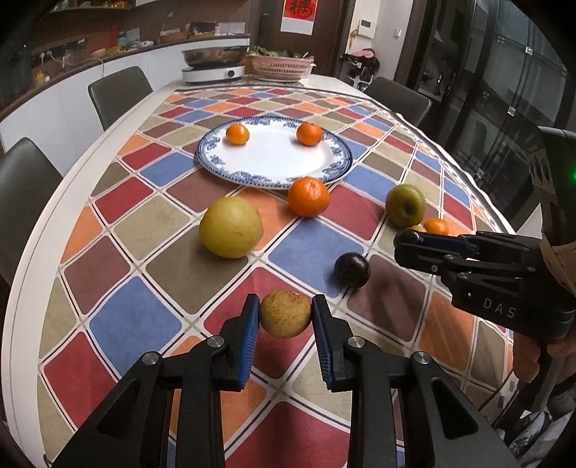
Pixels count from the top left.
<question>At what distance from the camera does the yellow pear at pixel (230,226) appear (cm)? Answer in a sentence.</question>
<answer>In camera coordinates, the yellow pear at pixel (230,226) has a depth of 15.2 centimeters.</answer>
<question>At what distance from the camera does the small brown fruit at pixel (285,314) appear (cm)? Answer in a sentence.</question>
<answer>In camera coordinates, the small brown fruit at pixel (285,314) has a depth of 10.4 centimeters.</answer>
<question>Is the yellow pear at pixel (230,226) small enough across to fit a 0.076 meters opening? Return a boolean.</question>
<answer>true</answer>
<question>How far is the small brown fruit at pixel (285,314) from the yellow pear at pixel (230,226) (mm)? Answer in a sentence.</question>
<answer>Taking depth into account, the small brown fruit at pixel (285,314) and the yellow pear at pixel (230,226) are 77 millimeters apart.</answer>
